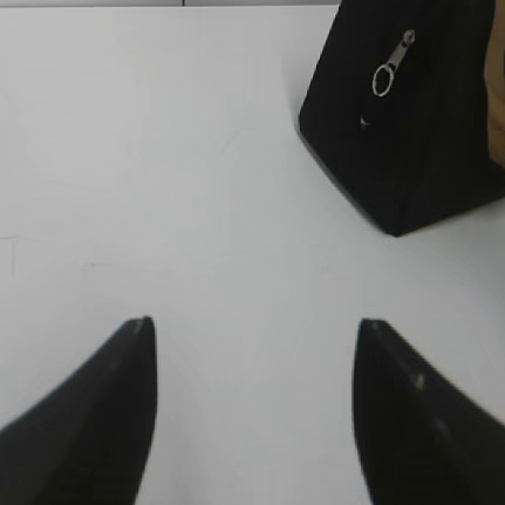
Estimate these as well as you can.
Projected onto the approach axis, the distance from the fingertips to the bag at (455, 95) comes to 259 mm.
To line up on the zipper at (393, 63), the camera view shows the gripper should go up.
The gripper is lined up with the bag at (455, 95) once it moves 125 mm to the right and 12 mm up.
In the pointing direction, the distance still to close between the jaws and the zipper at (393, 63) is 286 mm.
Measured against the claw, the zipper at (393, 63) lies right.
